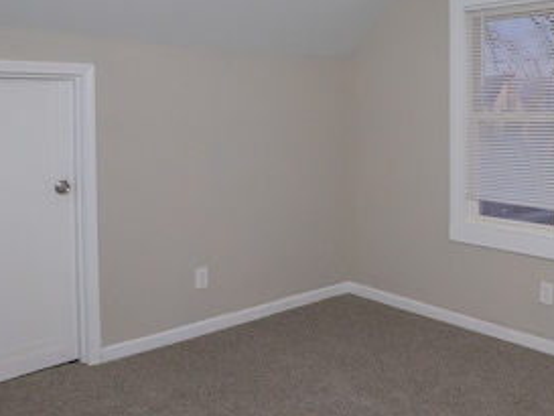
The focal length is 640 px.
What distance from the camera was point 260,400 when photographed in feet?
11.0

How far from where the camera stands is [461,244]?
4072 millimetres

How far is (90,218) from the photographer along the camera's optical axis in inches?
151

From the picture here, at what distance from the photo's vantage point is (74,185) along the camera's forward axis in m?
3.83

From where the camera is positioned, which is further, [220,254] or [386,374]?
[220,254]

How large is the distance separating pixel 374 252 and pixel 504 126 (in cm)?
147

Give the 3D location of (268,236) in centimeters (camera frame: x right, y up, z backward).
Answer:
(-4, -18, -458)

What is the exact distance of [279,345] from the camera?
404cm

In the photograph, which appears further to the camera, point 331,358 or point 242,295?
point 242,295

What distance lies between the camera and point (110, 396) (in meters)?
3.52

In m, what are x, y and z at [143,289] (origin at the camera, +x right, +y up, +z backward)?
(-0.77, -0.46, -4.07)

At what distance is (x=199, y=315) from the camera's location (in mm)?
4320

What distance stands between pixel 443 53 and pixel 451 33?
151mm

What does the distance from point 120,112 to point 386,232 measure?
6.60 ft

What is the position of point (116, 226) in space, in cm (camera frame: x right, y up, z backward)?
(-90, -8, -393)

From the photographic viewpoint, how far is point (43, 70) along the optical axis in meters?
3.56

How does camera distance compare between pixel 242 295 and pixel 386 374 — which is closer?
pixel 386 374

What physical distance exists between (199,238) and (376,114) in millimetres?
1508

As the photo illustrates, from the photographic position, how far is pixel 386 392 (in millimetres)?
3336

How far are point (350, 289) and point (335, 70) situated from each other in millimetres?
1684

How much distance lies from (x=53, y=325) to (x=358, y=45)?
2.68 metres
